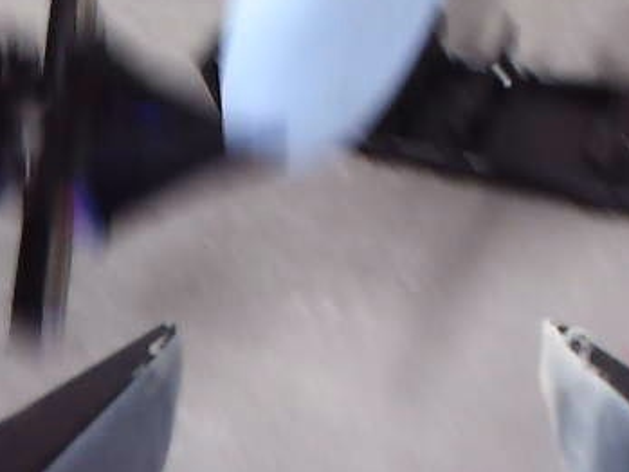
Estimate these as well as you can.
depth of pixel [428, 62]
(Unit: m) 0.653 m
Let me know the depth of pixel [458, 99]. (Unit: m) 0.643 m
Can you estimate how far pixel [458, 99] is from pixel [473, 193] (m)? 0.086 m
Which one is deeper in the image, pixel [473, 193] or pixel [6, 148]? pixel [473, 193]
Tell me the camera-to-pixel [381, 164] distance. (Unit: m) 0.639 m
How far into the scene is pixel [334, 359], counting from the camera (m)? 0.558 m
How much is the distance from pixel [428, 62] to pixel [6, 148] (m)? 0.374 m
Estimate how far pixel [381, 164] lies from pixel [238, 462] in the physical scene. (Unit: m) 0.247 m
